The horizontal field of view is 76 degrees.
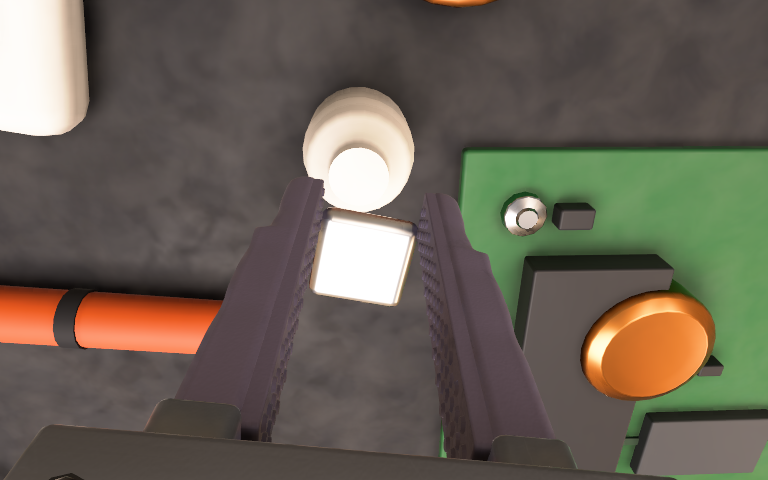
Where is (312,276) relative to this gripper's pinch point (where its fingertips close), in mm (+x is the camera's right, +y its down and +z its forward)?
(-21, 24, 5)

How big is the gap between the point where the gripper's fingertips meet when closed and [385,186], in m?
0.065

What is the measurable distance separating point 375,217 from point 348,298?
0.104 feet

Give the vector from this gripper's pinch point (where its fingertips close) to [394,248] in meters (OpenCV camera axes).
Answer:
(0.008, 0.014, 0.000)

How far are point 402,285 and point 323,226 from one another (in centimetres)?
3.6

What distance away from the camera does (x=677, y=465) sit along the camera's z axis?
400 mm

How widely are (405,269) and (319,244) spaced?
0.031 m

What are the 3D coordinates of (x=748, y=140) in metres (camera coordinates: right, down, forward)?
(0.228, -0.062, 0.308)

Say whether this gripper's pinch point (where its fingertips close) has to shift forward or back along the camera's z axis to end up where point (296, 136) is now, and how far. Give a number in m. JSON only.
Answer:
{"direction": "forward", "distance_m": 0.126}

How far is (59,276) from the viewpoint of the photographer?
1.071 feet

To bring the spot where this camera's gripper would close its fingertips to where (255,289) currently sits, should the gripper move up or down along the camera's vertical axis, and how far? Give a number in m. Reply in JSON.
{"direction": "down", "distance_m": 0.021}

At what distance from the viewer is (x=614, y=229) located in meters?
0.319

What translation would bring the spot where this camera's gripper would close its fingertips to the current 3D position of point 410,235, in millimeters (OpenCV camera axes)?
(13, 9, -1)

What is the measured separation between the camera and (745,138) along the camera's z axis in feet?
1.009

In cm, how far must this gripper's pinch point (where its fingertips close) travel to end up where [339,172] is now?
6.5

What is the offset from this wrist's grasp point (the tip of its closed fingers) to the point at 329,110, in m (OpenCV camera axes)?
(-0.023, -0.054, 0.079)

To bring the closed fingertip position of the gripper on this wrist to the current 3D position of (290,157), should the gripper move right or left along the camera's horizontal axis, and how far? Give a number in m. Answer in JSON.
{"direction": "left", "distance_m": 0.053}

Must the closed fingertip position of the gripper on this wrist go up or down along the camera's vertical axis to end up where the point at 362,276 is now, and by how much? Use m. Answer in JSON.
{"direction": "down", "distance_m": 0.024}

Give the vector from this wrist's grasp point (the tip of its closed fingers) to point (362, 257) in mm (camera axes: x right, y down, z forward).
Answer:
(-3, 17, 1)

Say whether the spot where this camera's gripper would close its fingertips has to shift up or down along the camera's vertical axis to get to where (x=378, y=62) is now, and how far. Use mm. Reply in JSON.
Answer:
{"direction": "up", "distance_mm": 89}
